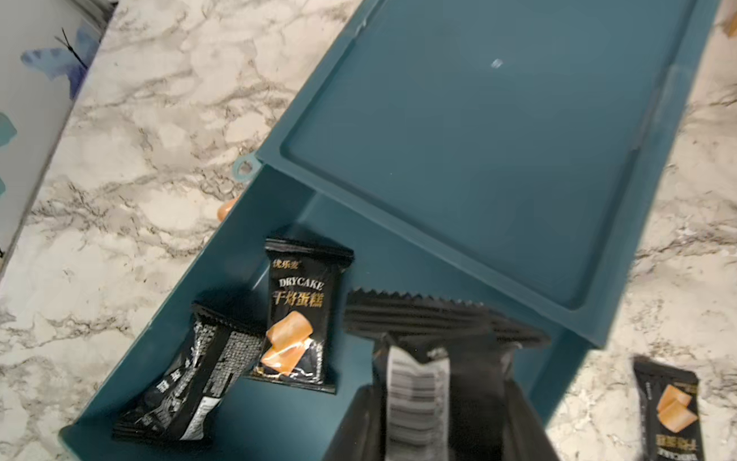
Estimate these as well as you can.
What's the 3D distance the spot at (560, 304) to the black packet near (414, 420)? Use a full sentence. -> Going straight from the spot at (560, 304) to the black packet near (414, 420) covers 9.9 cm.
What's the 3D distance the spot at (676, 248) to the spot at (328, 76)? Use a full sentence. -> Going straight from the spot at (676, 248) to the spot at (328, 76) covers 36.0 cm.
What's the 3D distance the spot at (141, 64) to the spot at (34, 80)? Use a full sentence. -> Going straight from the spot at (141, 64) to the spot at (34, 80) covers 17.1 cm.
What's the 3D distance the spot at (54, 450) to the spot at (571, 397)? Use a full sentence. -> Going straight from the spot at (54, 450) to the spot at (571, 397) covers 50.2 cm.
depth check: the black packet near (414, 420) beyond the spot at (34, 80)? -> no
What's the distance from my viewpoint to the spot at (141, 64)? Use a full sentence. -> The estimated depth of the spot at (141, 64) from the camera is 58.3 cm.
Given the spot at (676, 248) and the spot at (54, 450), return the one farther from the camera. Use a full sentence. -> Comparing the spot at (676, 248) with the spot at (54, 450), the object at greater depth is the spot at (54, 450).
